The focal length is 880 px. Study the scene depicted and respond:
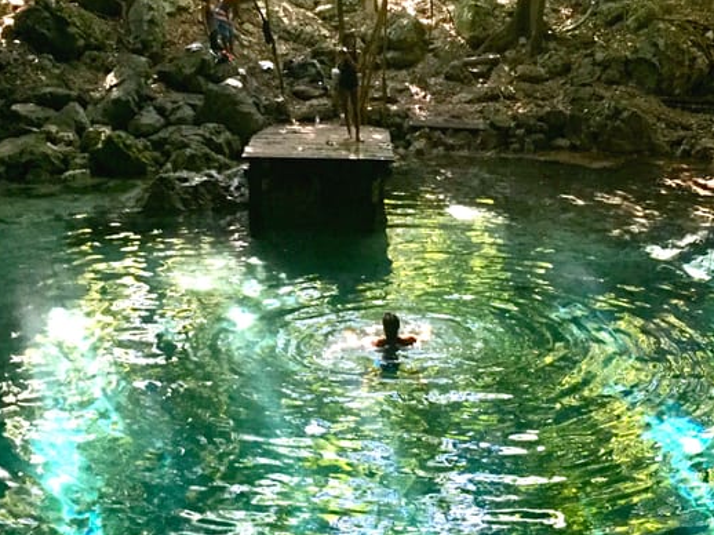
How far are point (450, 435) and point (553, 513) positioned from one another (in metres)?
1.17

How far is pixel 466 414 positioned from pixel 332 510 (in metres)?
1.65

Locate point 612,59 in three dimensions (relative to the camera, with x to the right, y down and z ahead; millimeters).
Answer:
(5613, -4543, 19463)

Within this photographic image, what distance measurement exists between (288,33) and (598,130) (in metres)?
8.68

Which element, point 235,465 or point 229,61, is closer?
point 235,465

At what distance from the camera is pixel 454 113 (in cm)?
1895

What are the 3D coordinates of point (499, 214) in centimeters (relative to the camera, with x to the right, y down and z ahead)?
(211, -78, 1306)

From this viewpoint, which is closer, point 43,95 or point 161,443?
point 161,443

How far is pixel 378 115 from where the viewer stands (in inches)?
720

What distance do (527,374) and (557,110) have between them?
1183 cm

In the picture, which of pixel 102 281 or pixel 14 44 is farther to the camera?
pixel 14 44

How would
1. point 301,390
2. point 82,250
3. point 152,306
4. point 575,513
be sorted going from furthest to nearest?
point 82,250 > point 152,306 > point 301,390 > point 575,513

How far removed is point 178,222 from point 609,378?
7.10 m

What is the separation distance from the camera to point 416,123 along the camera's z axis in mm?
18423

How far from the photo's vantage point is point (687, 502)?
5.55 meters

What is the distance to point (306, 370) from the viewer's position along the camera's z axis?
7.51 meters

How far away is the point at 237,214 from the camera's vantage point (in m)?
13.1

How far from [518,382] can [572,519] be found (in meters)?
1.95

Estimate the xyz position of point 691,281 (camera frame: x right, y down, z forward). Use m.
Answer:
(3.76, 0.16, 9.85)

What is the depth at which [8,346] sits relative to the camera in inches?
315

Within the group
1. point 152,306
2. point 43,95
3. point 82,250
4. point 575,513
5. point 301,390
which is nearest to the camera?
point 575,513

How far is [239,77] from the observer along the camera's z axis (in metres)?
18.8

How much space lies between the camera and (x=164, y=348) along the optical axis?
7995 mm
